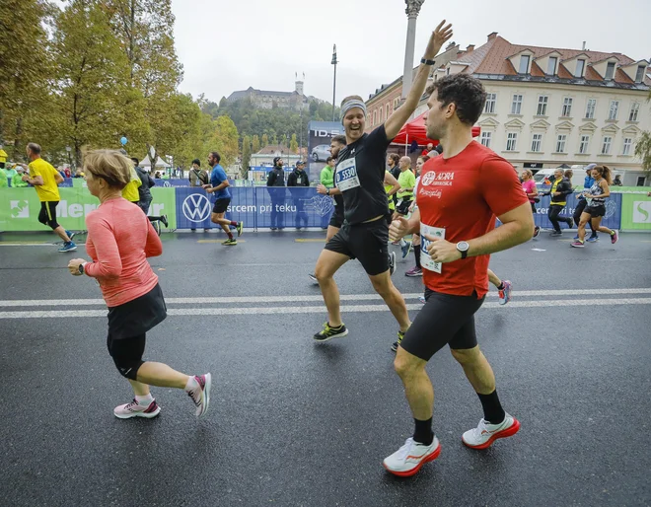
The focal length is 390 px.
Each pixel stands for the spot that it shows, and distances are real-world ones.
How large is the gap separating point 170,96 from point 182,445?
2675 centimetres

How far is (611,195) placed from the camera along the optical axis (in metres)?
12.5

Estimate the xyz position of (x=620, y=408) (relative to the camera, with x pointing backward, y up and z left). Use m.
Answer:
(-2.67, -1.06, -2.01)

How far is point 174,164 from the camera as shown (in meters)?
47.4

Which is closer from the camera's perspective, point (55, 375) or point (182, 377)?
point (182, 377)

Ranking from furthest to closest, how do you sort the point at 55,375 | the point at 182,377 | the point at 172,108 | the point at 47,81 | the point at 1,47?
the point at 172,108 > the point at 47,81 > the point at 1,47 > the point at 55,375 > the point at 182,377

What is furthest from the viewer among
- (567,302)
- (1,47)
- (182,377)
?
(1,47)

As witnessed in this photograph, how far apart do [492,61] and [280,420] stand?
45288 millimetres

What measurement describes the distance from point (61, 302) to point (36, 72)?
9748 millimetres

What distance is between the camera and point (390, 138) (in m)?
2.94

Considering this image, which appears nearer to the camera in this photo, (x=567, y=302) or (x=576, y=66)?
(x=567, y=302)

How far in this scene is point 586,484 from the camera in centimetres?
201

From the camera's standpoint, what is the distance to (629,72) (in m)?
41.1

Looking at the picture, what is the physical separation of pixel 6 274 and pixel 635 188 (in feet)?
71.4

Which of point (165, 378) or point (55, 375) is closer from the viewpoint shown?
point (165, 378)

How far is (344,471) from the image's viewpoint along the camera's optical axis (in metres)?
2.08

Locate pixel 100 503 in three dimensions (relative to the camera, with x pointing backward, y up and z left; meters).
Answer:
(-1.87, -1.19, 1.07)

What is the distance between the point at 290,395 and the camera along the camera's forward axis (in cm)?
281

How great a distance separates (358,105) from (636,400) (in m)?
3.02

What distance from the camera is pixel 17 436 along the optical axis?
232cm

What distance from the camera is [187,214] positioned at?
11.3 metres

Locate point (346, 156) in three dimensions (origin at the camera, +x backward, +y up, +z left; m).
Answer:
(-3.34, 0.83, -0.18)

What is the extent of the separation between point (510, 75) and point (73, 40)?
37.4m
